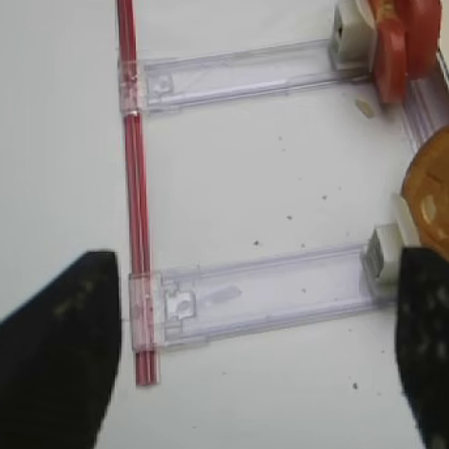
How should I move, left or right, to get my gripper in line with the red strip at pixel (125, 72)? Aligning the TCP with the red strip at pixel (125, 72) requires a shift to the left.
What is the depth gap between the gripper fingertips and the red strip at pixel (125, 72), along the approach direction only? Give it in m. In the pointing direction, the distance still to close between the jaws and the red strip at pixel (125, 72) is 0.289 meters.
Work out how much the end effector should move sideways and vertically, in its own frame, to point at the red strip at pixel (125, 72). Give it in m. The sideways and vertical offset from the gripper's axis to the red strip at pixel (125, 72) is 0.079 meters to the left and 0.034 meters down.
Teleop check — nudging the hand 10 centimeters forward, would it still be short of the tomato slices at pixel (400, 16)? yes
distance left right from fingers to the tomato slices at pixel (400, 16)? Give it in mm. The side offset from the fingertips to the tomato slices at pixel (400, 16) works out to 79 millimeters to the right.
